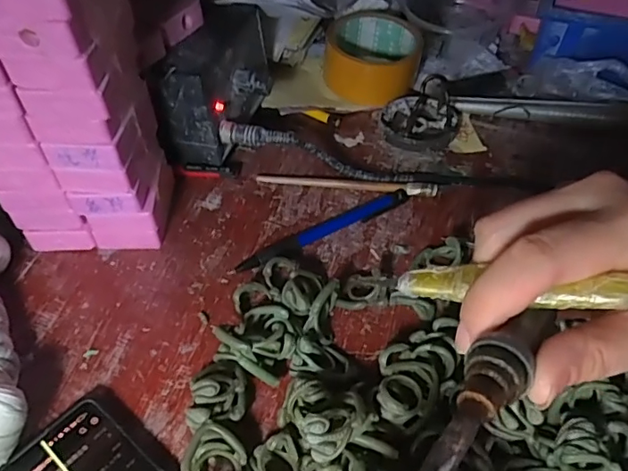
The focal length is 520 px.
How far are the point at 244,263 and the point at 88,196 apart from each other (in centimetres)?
10.7

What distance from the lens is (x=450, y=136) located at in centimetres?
43.8

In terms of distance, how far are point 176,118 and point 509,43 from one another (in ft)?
1.263

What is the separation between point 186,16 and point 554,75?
1.076ft

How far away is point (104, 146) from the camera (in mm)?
294

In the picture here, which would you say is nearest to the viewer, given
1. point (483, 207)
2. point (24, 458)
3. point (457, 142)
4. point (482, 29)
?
point (24, 458)

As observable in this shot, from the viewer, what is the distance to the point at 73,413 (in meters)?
0.273

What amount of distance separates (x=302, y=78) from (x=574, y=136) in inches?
10.06

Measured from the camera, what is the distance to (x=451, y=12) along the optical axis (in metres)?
0.548

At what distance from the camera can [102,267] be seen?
352 millimetres

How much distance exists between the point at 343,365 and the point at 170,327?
110 millimetres

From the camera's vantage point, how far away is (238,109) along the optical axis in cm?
42.3

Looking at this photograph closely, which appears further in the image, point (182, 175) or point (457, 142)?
point (457, 142)

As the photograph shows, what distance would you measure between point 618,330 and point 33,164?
31.0 cm

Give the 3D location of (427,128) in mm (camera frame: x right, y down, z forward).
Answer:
(100, -93, 451)

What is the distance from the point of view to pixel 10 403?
251mm

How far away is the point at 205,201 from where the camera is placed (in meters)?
0.395

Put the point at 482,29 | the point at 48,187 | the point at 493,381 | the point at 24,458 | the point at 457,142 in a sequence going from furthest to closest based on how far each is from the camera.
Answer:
the point at 482,29 → the point at 457,142 → the point at 48,187 → the point at 24,458 → the point at 493,381

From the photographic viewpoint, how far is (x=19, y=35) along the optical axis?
0.789 ft

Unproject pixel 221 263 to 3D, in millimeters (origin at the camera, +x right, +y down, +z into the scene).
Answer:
(-63, 19, 354)

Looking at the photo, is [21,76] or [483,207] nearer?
[21,76]

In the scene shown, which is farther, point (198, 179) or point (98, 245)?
point (198, 179)

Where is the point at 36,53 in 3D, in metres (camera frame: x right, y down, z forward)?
(-0.134, -0.088, 0.249)
